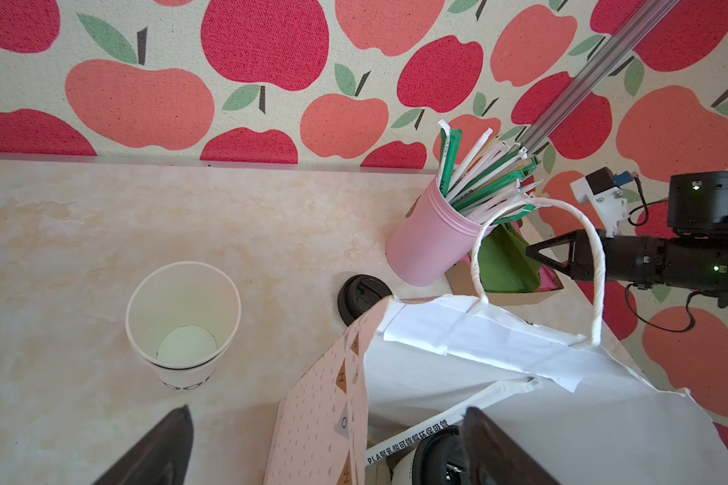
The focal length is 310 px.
> hmm, the white paper cup at (x=183, y=311)... left of my hand or right?
left
> Teleop check — nudging the hand 0.3m forward, would it still be short of the white paper cup at (x=183, y=311)? Answer yes or no.
no
